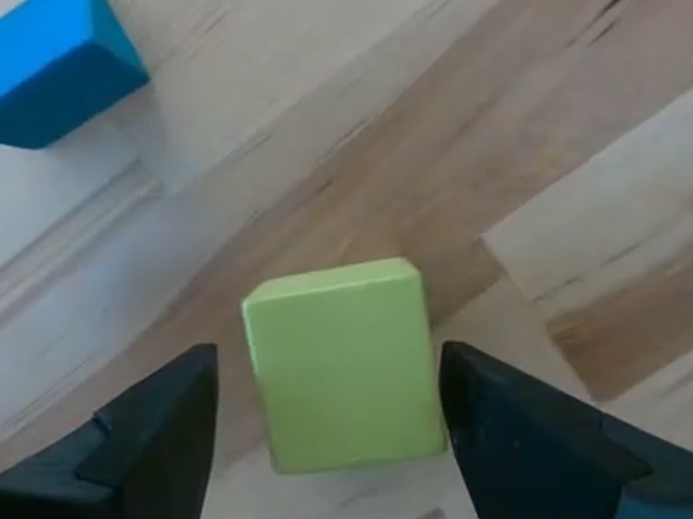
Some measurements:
Question: On a mirror-reversed display of this view, which side of the blue cube at <57, 67> would the green block at <337, 321> show up on, left or right?
(A) left
(B) right
Answer: A

Question: If the gripper swept sideways toward the blue cube at <57, 67>, which of its sides, right or left, would the gripper reach first, as seen from the camera?
(A) right
(B) left
Answer: A

